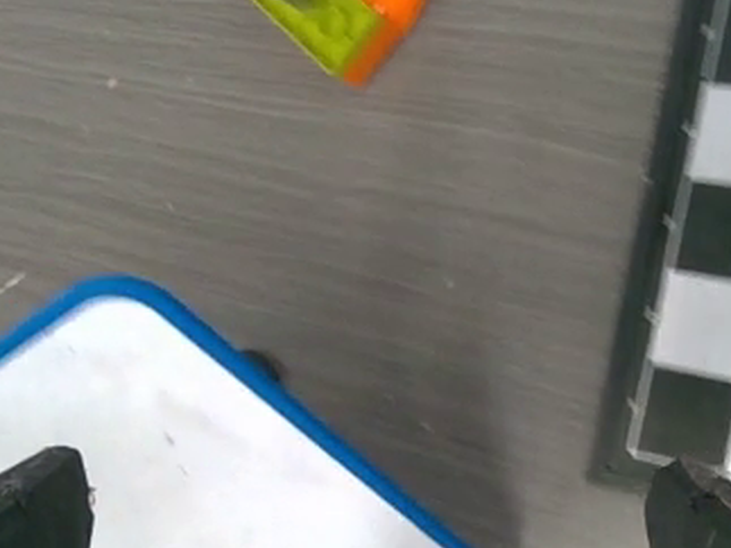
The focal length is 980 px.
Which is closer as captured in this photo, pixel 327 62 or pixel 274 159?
pixel 327 62

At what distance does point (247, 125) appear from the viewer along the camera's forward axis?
0.48 meters

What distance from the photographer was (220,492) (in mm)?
339

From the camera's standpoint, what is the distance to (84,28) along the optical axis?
532mm

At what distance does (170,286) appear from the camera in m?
0.49

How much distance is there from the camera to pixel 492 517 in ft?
1.35

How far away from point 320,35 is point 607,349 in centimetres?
18.2

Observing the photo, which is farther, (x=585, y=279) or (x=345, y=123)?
(x=345, y=123)

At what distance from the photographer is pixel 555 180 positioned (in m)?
0.41

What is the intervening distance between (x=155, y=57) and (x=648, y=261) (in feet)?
0.90

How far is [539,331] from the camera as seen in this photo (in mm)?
410

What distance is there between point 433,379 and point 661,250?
0.12 metres

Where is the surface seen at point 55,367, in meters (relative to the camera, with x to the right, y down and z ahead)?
(-0.094, 0.029, 0.298)

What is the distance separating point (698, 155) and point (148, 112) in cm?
27.6

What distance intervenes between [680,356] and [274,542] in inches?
6.58

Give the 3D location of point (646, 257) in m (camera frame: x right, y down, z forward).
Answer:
(0.108, -0.006, 0.375)

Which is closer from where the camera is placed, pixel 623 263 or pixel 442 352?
pixel 623 263

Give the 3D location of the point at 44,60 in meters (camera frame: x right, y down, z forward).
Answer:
(-0.173, -0.115, 0.543)

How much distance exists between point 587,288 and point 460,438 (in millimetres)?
84

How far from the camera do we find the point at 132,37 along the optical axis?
517mm

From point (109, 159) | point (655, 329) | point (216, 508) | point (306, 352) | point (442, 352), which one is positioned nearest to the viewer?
point (216, 508)

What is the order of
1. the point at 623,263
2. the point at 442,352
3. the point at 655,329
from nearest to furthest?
the point at 655,329 < the point at 623,263 < the point at 442,352

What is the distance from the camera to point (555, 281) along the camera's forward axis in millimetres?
409
